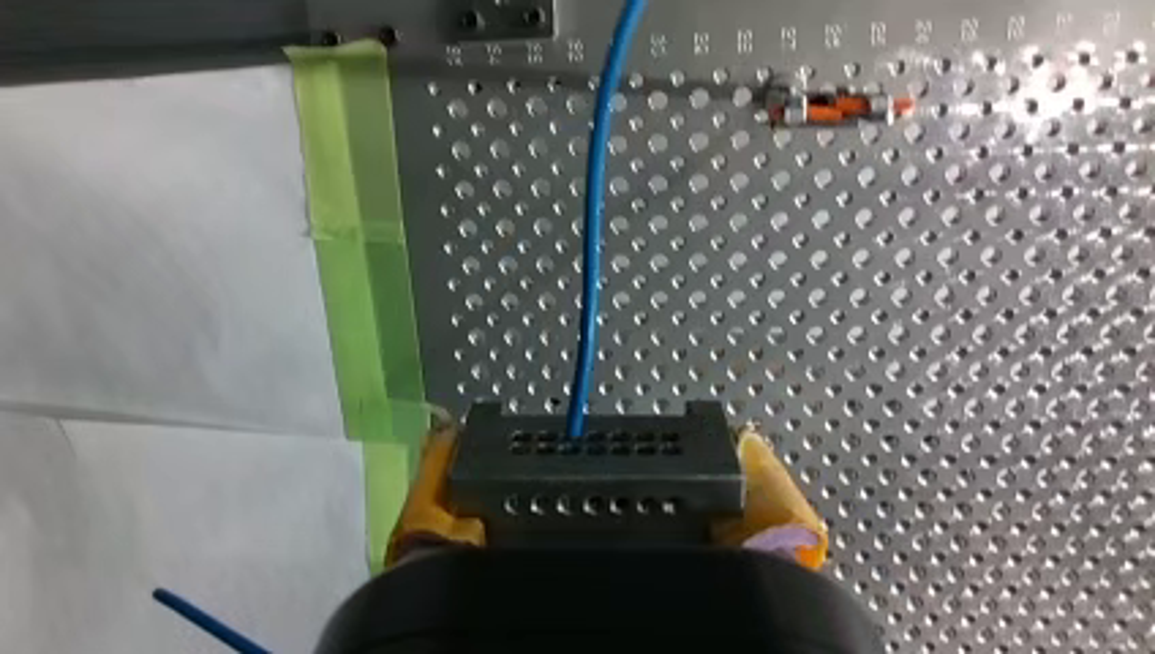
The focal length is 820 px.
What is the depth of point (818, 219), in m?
0.410
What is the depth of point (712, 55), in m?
0.389
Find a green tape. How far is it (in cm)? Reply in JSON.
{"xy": [339, 74], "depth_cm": 41.4}
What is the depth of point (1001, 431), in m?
0.430
